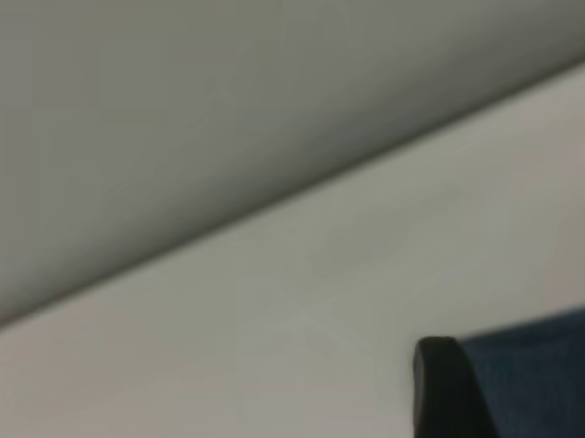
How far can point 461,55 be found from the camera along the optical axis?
0.535 metres

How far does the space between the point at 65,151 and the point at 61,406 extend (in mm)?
182

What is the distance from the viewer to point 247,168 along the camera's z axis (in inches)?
22.01

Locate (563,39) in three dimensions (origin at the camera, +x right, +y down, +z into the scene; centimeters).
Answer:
(22.9, -15.2, 55.4)

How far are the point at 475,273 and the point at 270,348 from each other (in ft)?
0.489

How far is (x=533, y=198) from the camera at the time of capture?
466mm

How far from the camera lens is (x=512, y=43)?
1.774ft

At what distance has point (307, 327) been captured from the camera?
0.445m

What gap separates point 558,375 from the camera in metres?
0.384

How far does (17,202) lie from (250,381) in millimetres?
232

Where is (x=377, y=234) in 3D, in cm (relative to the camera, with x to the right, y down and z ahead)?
(6.2, 1.1, 47.5)

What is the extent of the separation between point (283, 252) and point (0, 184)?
0.702 feet

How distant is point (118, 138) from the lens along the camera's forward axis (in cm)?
49.2

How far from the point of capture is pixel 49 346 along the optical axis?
1.601ft

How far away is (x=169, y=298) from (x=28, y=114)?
0.523 feet

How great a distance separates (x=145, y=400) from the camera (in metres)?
0.442

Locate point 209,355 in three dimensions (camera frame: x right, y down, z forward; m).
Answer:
(-0.057, 0.094, 0.449)

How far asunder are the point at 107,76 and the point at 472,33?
0.923ft
